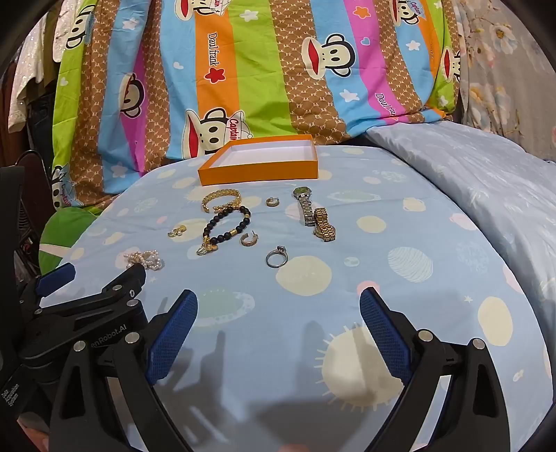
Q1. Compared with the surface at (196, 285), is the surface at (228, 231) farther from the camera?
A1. Yes

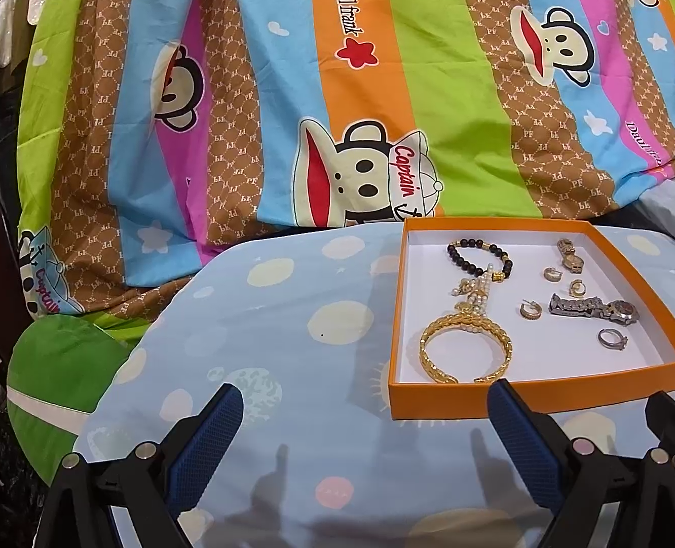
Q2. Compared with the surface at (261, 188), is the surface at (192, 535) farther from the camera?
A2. No

